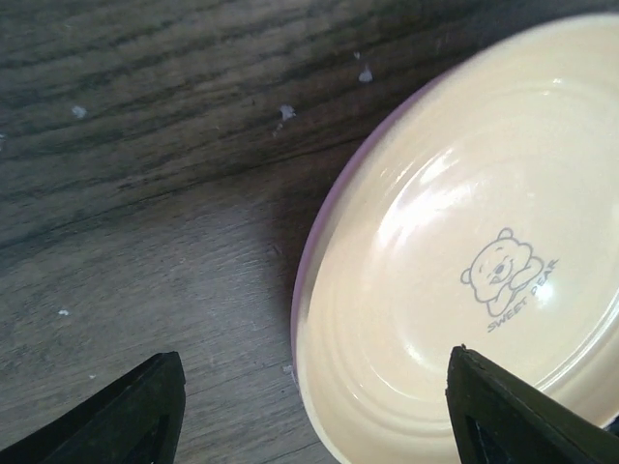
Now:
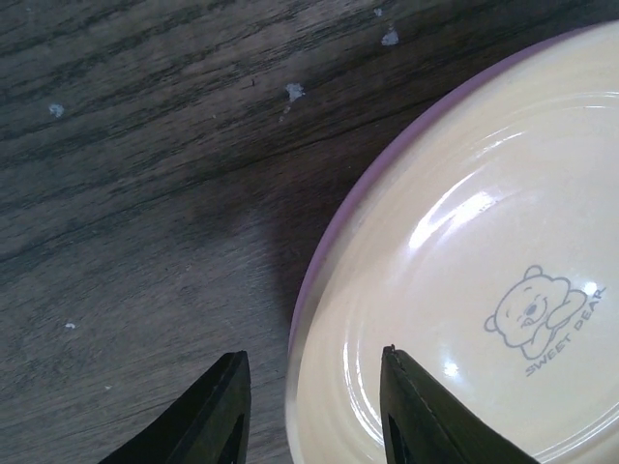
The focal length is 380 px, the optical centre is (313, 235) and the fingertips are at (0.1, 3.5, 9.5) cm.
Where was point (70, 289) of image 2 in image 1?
[68, 276]
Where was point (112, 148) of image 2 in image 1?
[125, 148]
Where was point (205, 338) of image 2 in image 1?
[191, 329]
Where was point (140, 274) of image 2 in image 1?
[137, 264]
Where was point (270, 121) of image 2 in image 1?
[265, 135]
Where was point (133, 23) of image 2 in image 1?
[157, 45]
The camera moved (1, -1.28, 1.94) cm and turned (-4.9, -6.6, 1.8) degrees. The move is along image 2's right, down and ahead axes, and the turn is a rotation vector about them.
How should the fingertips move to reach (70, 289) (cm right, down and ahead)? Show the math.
Match in image 1: (68, 276)
Lens distortion: small
With the camera's turn undone = (68, 276) rotated by (4.9, 6.6, -1.8) degrees = (128, 248)
Disparity in x = 128 - 70 = 58 px
Pixels from centre = 128 - 313 = -185 px
Depth = (focal length * move right - pixels from centre * move ahead) / disparity = (380 * 1 - (-185) * 1.94) / 58 = (380 - (-358.9)) / 58 = 738.9 / 58 = 12.7 cm
Right of the camera = (x - centre x) * depth / focal length = (70 - 313) * 12.7 / 380 = -8.1 cm
Down from the camera = (y - centre y) * depth / focal length = (289 - 235) * 12.7 / 380 = 1.8 cm
From the fingertips = (right, down, depth) - fingertips = (-8.1, 1.8, 12.7) - (0.1, 3.5, 9.5) = (-8.2, -1.7, 3.2) cm
Between the fingers? no
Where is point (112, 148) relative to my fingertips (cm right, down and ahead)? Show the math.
Match in image 1: (125, 148)
Lens distortion: small
With the camera's turn undone = (125, 148) rotated by (4.9, 6.6, -1.8) degrees = (170, 123)
Disparity in x = 170 - 112 = 58 px
Pixels from centre = 170 - 313 = -143 px
Depth = (focal length * move right - pixels from centre * move ahead) / disparity = (380 * 1 - (-143) * 1.94) / 58 = (380 - (-277.42)) / 58 = 657.42 / 58 = 11.3 cm
Right of the camera = (x - centre x) * depth / focal length = (112 - 313) * 11.3 / 380 = -6.0 cm
Down from the camera = (y - centre y) * depth / focal length = (148 - 235) * 11.3 / 380 = -2.6 cm
From the fingertips = (right, down, depth) - fingertips = (-6.0, -2.6, 11.3) - (0.1, 3.5, 9.5) = (-6.1, -6.1, 1.8) cm
Between the fingers? no
